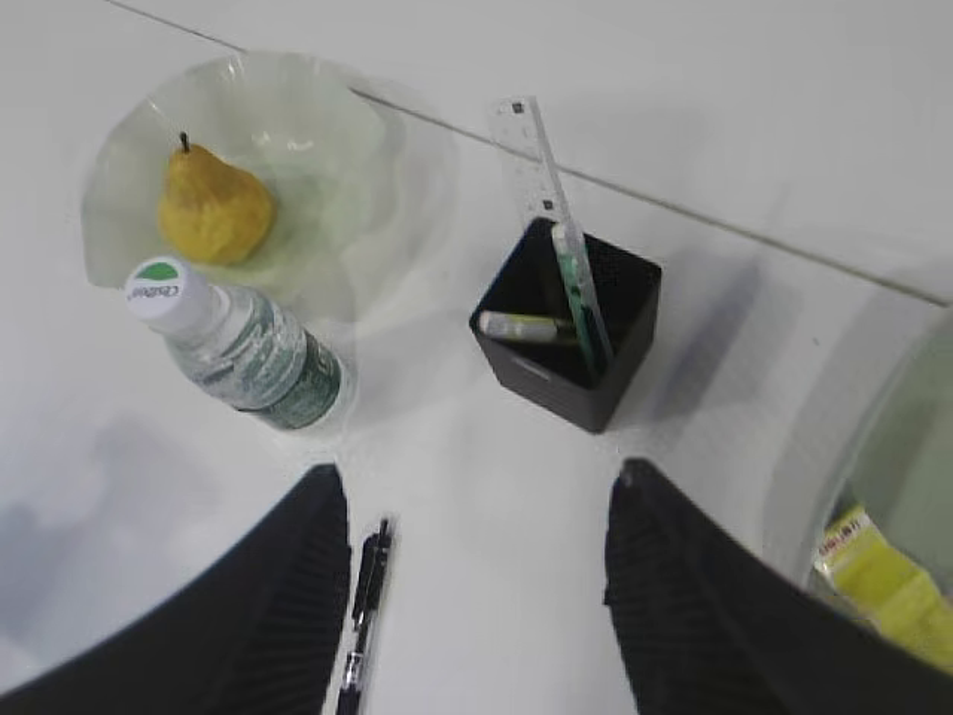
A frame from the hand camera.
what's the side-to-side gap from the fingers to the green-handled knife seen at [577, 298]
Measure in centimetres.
Right: 6.1 cm
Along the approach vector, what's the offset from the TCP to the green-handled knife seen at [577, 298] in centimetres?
About 26.2 cm
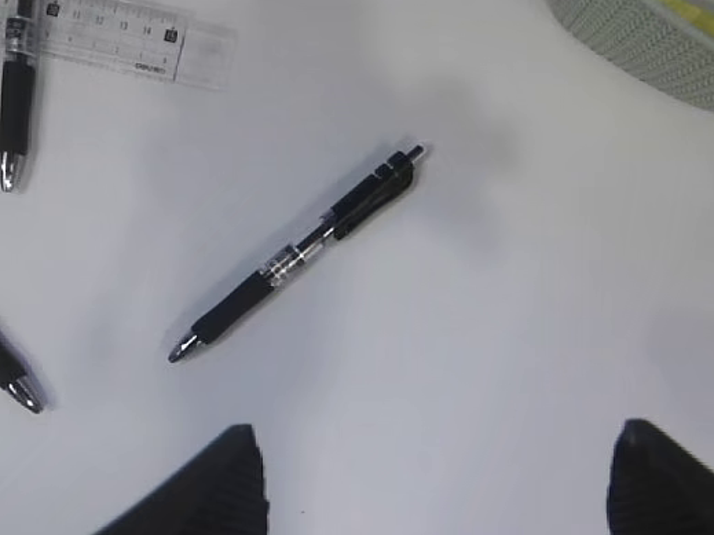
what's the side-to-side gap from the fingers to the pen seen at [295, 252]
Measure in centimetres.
Left: 5.9 cm
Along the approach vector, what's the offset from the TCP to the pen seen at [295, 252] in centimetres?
About 18.7 cm
